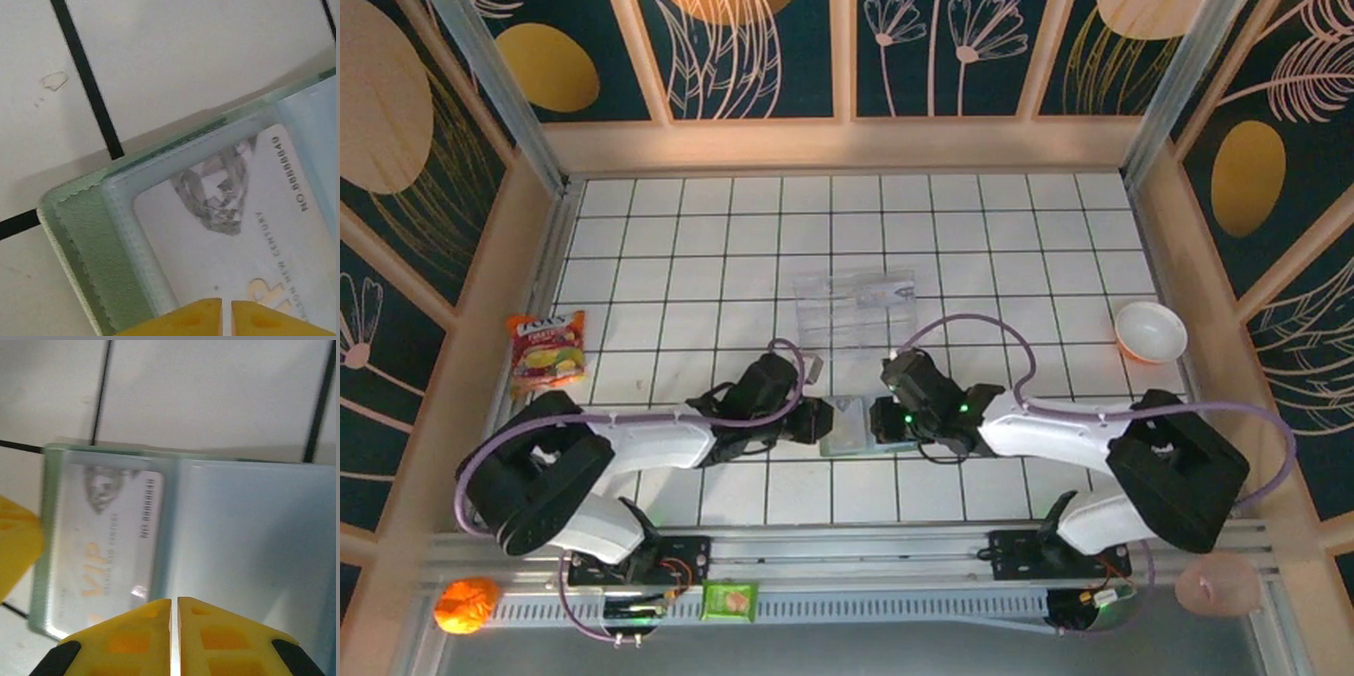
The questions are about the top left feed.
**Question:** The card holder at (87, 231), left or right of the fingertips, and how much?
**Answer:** The left/right gap between the gripper fingers and the card holder at (87, 231) measures 3.3 centimetres to the left.

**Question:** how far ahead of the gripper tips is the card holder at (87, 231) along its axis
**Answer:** Along where the gripper points, the separation between its tips and the card holder at (87, 231) is 1.2 centimetres.

